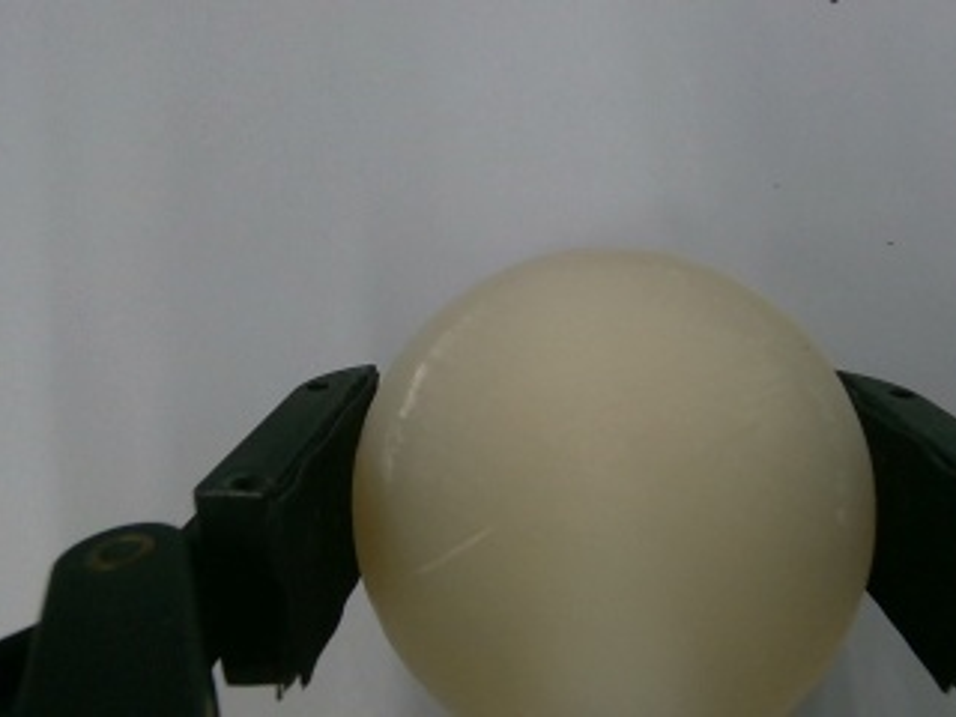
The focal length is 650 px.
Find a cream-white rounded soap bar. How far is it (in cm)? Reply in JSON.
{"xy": [616, 482], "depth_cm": 6.9}
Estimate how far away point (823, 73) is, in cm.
11.5
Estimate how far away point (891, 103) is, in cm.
11.3
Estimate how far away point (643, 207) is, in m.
0.114
